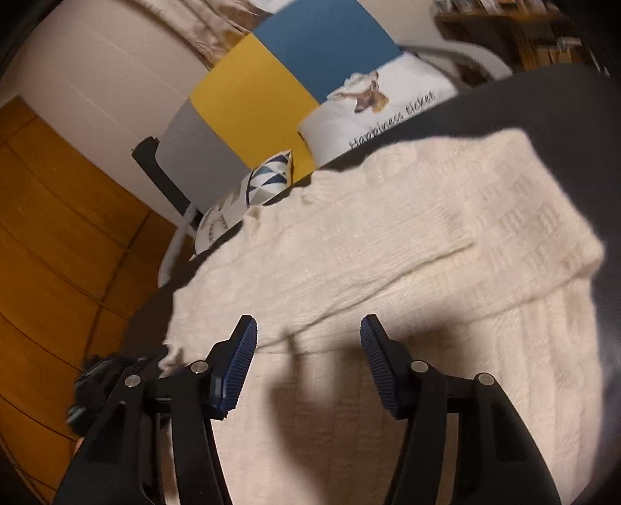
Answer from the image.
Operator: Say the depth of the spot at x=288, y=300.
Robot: Approximately 7.8 in
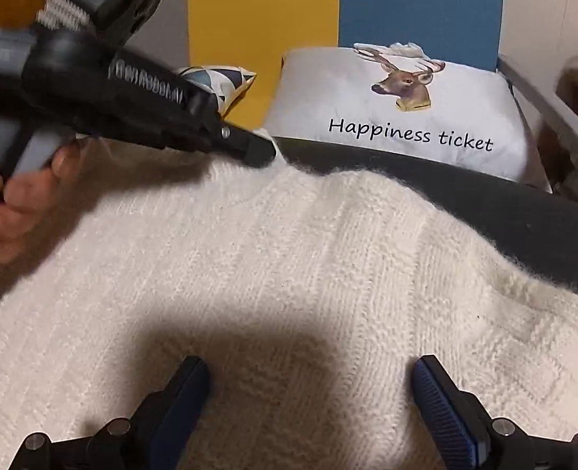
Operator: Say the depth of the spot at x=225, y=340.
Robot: Approximately 4.8 in
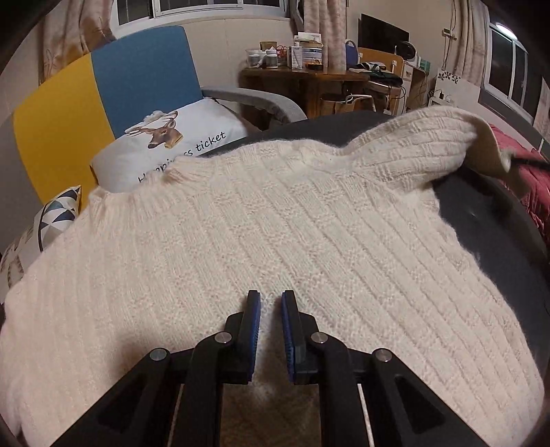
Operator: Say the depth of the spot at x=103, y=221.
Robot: Approximately 6.5 in
